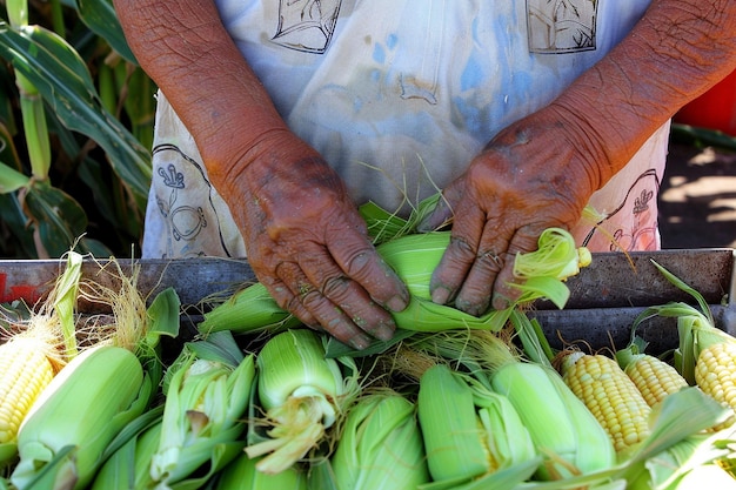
which farther point x=243, y=415 or point x=669, y=344 = point x=669, y=344
camera depth of the green corn husk at x=416, y=277 (inches) = 34.6
point x=669, y=344 ↔ the green corn husk at x=416, y=277 distance (inches) = 9.9
measured depth of point x=231, y=190 (inches) = 36.5
